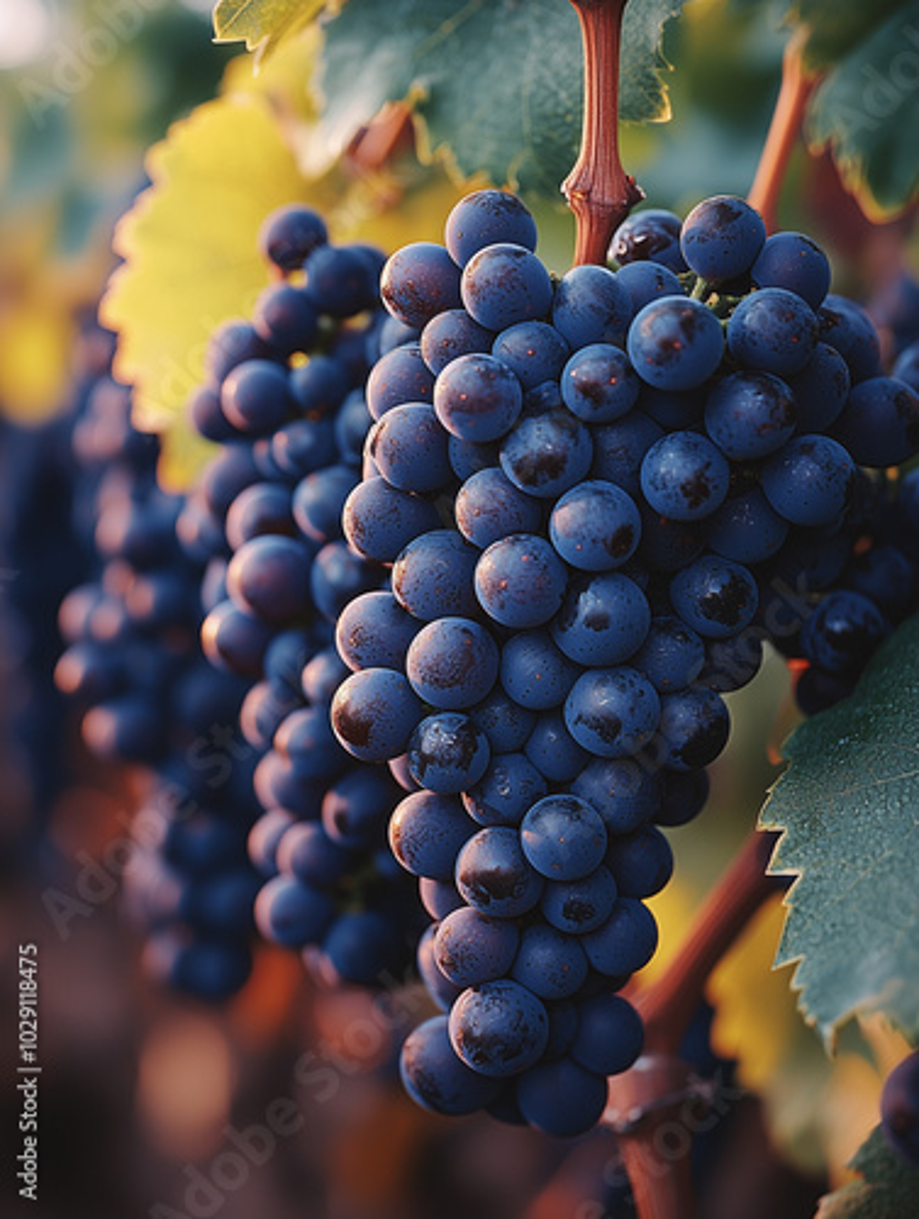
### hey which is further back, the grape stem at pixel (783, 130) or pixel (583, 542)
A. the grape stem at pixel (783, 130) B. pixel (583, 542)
A

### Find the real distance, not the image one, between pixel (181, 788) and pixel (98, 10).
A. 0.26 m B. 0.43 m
A

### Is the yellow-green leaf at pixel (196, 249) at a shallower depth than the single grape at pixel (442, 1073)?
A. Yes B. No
B

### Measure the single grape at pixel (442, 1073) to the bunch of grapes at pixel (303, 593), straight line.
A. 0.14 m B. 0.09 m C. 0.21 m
B

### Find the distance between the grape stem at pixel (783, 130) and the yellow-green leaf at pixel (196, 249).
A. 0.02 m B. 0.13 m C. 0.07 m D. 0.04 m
B

